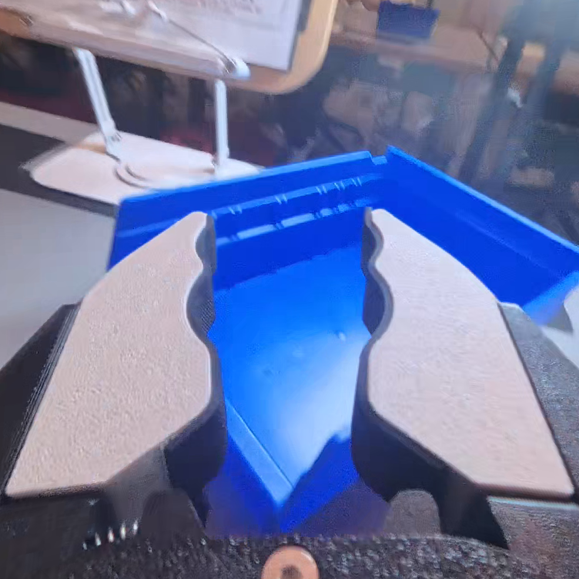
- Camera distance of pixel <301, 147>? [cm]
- Around 226 centimeters.
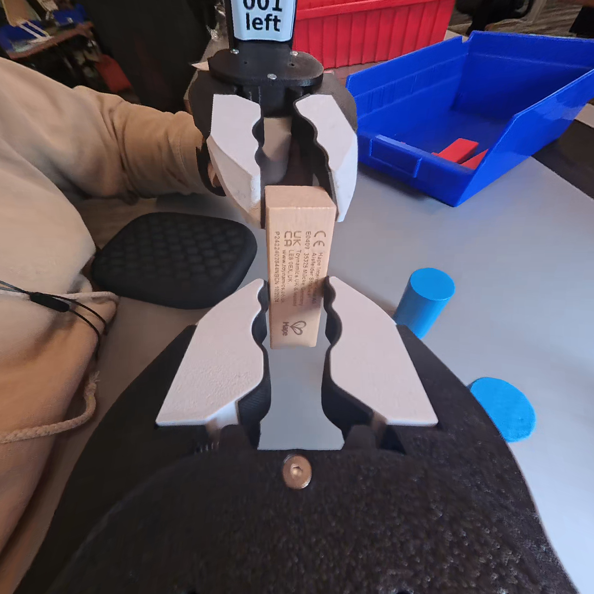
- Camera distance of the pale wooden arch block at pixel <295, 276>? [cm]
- Around 12 centimeters.
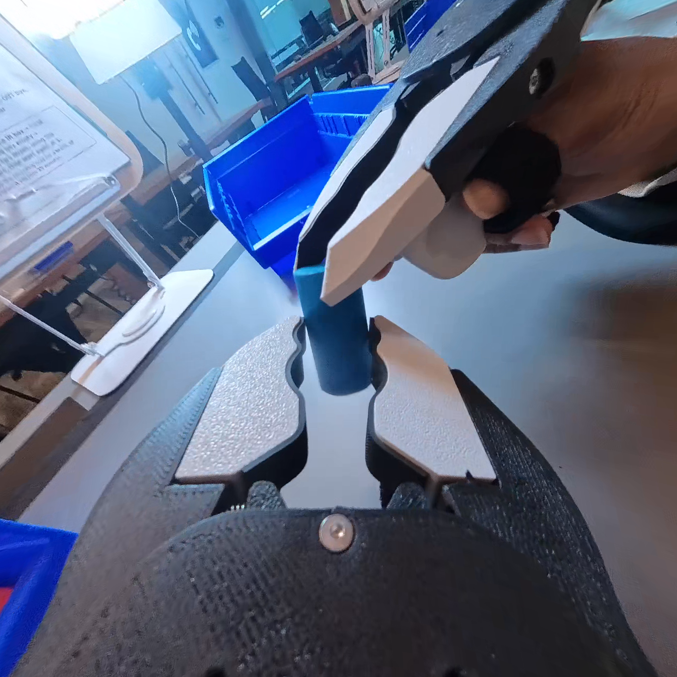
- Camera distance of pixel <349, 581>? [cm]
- Around 4 centimeters.
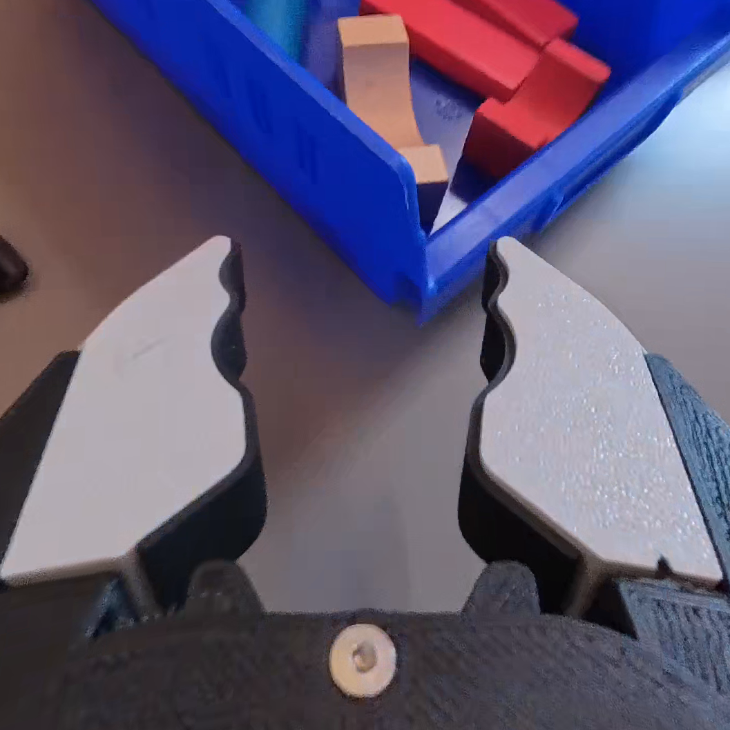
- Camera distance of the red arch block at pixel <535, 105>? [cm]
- Around 22 centimeters.
